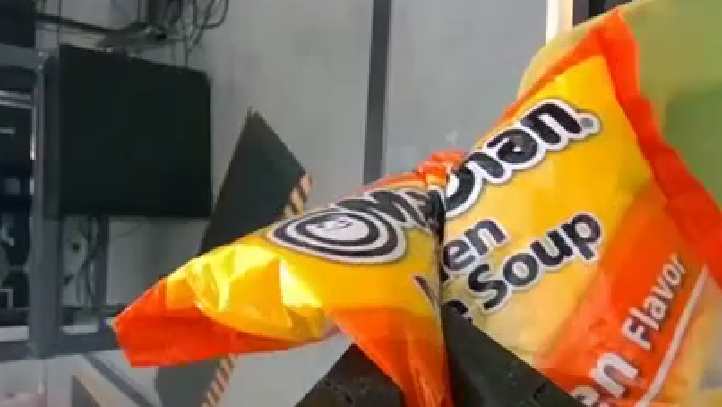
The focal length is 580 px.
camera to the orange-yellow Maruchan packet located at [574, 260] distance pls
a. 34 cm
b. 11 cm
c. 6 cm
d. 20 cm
b
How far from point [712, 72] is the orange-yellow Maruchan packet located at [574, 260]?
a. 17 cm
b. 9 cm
b
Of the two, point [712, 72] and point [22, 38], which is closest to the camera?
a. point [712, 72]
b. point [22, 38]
a
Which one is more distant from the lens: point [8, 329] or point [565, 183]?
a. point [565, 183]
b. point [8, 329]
b
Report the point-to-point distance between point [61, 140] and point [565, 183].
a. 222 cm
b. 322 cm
a
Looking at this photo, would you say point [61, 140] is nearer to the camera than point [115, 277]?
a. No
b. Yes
b
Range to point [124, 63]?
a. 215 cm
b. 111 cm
a
